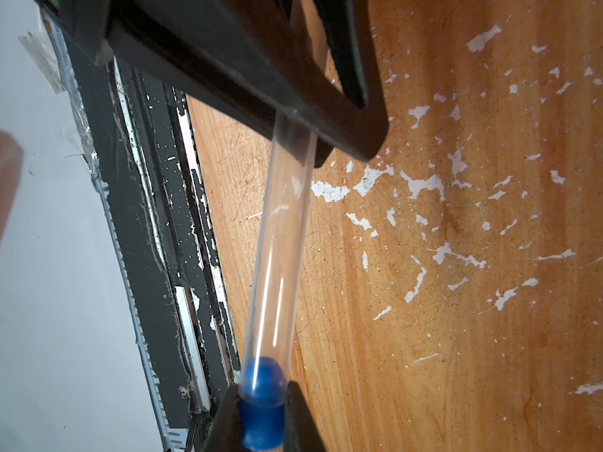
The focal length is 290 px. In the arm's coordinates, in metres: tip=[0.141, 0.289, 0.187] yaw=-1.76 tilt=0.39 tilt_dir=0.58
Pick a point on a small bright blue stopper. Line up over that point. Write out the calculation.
Small bright blue stopper: at (262, 410)
Spot straight below the gripper: (265, 398)
Gap right in the picture ≈ 0.003 m
Gap up in the picture ≈ 0.005 m (measured parallel to the ground, though from here the point appears below the landing spot)
Picture right, in the arm's axes = (cos(yaw), sin(yaw)) = (cos(-1.76), sin(-1.76)) = (-0.188, -0.982)
Picture up, in the arm's axes = (-sin(yaw), cos(yaw)) = (0.982, -0.188)
Move = gap right × picture right + gap up × picture up = 0.003 × (-0.188, -0.982) + 0.005 × (0.982, -0.188) = (0.004, -0.004) m
Goal = tip + move = (0.141, 0.289) + (0.004, -0.004) = (0.145, 0.285) m
Distance to move = √(0.004² + (-0.004)²) = 0.006 m
Already lined up (within 0.02 m)? 0.006 < 0.02, so yes
